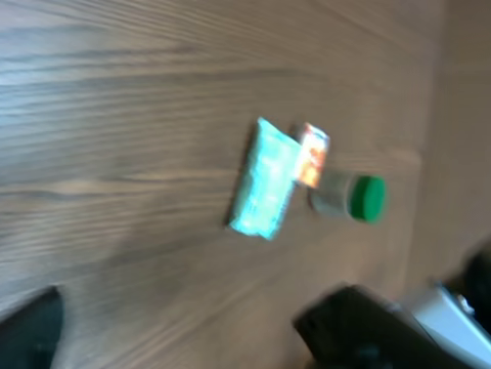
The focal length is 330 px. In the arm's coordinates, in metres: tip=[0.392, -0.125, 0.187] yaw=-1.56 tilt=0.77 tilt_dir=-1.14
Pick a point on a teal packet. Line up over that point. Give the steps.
Teal packet: at (268, 179)
Going straight down, the gripper lands at: (18, 195)
Error right in the picture ≈ 0.259 m
Error up in the picture ≈ -0.010 m (measured parallel to the ground, though from here the point appears above the landing spot)
Picture right, in the arm's axes = (cos(yaw), sin(yaw)) = (cos(-1.56), sin(-1.56)) = (0.011, -1.000)
Picture up, in the arm's axes = (-sin(yaw), cos(yaw)) = (1.000, 0.011)
Move = error right * picture right + error up * picture up = 0.259 * (0.011, -1.000) + (-0.010) * (1.000, 0.011) = (-0.007, -0.259) m
Target = tip + move = (0.392, -0.125) + (-0.007, -0.259) = (0.385, -0.384) m
Length of the move = sqrt((-0.007)^2 + (-0.259)^2) = 0.259 m
Lined up before the move (within 0.02 m)? 0.259 >= 0.02, so no
